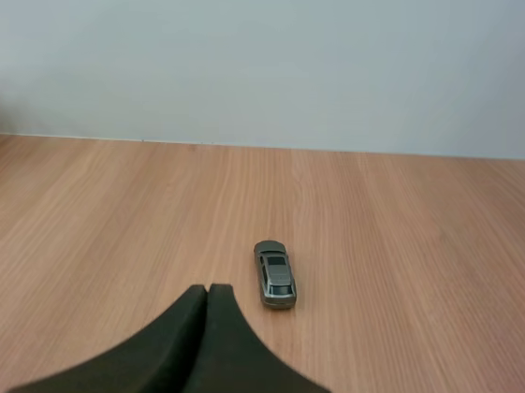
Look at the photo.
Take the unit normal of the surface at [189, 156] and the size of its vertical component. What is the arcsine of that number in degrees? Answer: 90°
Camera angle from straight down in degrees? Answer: 55°
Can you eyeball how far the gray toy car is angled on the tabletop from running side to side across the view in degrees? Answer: 81°
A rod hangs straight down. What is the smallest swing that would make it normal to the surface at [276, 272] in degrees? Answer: 4°
